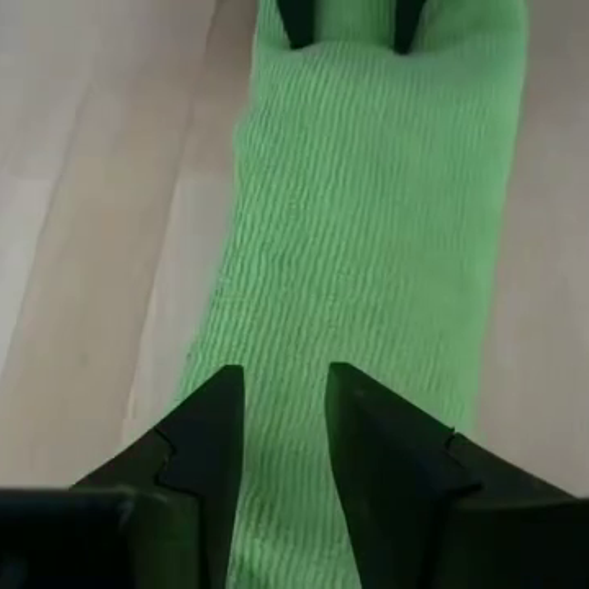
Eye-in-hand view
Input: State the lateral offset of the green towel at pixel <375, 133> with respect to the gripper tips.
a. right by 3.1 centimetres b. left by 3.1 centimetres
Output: a
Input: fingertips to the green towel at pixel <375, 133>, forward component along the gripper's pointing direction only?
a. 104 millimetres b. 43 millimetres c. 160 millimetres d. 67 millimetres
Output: d
